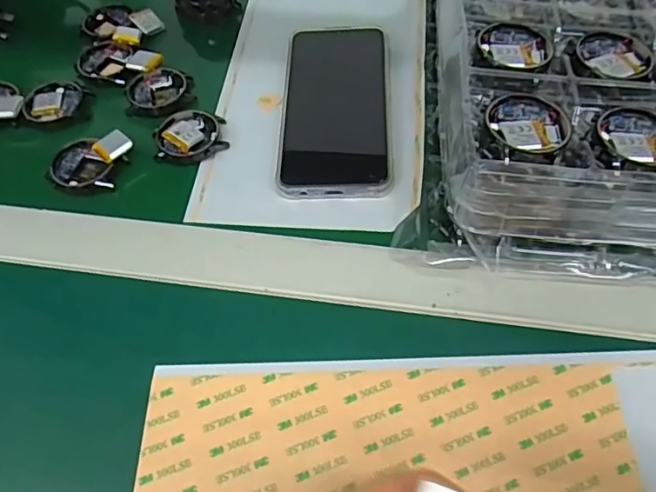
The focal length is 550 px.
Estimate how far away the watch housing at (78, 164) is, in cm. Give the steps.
Edge pixels: (50, 164), (114, 164)
True size across the line of sight ≈ 4.5 cm
Apparent size = 114 − 50 = 64 px
Depth = focal length × true size ÷ apparent size = 550 × 4.5 ÷ 64 = 38.7 cm
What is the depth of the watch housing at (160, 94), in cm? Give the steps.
Edge pixels: (127, 99), (193, 82)
True size across the line of sight ≈ 5.3 cm
Apparent size = √((193 − 127)² + (99 − 82)²) = 68 px
Depth = focal length × true size ÷ apparent size = 550 × 5.3 ÷ 68 = 42.9 cm
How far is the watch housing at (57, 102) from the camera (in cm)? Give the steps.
Edge pixels: (22, 108), (84, 96)
True size across the line of sight ≈ 4.9 cm
Apparent size = √((84 − 22)² + (108 − 96)²) = 63 px
Depth = focal length × true size ÷ apparent size = 550 × 4.9 ÷ 63 = 42.8 cm
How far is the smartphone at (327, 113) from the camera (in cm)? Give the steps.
Edge pixels: (334, 29), (334, 195)
True size across the line of sight ≈ 12.1 cm
Apparent size = 195 − 29 = 166 px
Depth = focal length × true size ÷ apparent size = 550 × 12.1 ÷ 166 = 40.1 cm
